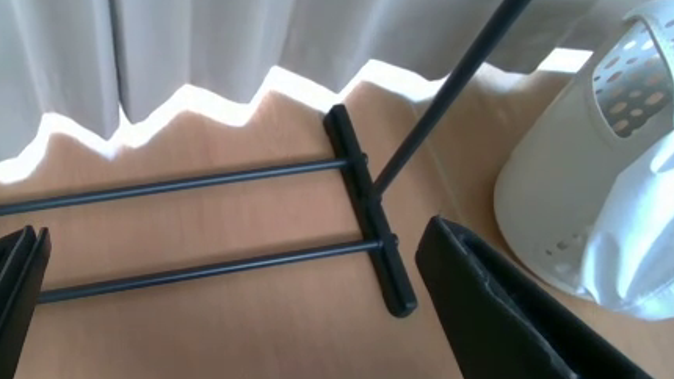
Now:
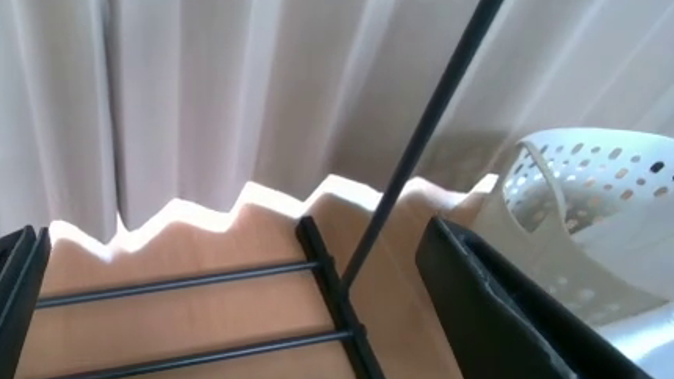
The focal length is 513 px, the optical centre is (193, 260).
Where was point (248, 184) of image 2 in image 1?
[273, 69]
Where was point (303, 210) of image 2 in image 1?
[336, 101]
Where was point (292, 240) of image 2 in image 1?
[319, 133]
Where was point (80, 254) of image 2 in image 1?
[78, 150]
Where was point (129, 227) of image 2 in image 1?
[132, 120]
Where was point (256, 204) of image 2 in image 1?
[281, 92]
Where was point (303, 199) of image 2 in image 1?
[337, 89]
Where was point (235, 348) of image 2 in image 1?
[250, 258]
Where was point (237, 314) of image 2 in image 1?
[253, 219]
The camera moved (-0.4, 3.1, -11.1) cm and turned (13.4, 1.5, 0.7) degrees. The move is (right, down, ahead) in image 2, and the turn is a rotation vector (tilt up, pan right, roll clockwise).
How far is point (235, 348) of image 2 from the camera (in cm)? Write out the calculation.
Match in image 1: (250, 258)
Lens distortion: small
Without the rotation = (250, 258) rotated by (-13.4, -1.5, -0.7) degrees = (238, 379)
Shift in y = 379 - 348 = 31 px
Pixels from centre = 379 - 260 = 119 px
Depth = (focal length * move down - pixels from centre * move ahead) / shift = (513 * 3.1 - 119 * (-11.1)) / 31 = (1590.3 - (-1320.9)) / 31 = 2911.2 / 31 = 93.9 cm
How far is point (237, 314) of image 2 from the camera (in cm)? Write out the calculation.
Match in image 1: (253, 219)
Lens distortion: small
Without the rotation = (253, 219) rotated by (-13.4, -1.5, -0.7) degrees = (240, 339)
Shift in y = 339 - 314 = 25 px
Pixels from centre = 339 - 260 = 79 px
Depth = (focal length * move down - pixels from centre * move ahead) / shift = (513 * 3.1 - 79 * (-11.1)) / 25 = (1590.3 - (-876.9)) / 25 = 2467.2 / 25 = 98.7 cm
